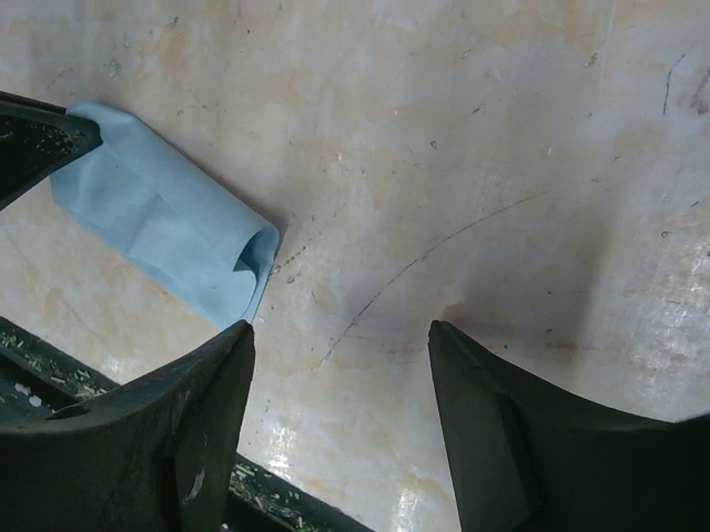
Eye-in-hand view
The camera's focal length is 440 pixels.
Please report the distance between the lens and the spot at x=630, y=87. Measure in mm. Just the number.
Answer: 120
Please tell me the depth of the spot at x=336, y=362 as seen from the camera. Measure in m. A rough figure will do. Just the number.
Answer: 0.18
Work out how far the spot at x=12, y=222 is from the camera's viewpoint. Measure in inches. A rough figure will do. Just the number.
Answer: 10
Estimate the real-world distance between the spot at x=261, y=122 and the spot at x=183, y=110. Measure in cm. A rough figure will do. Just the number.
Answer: 4
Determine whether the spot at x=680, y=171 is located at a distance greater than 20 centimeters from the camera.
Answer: No
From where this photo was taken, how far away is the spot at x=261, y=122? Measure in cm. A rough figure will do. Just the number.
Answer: 18
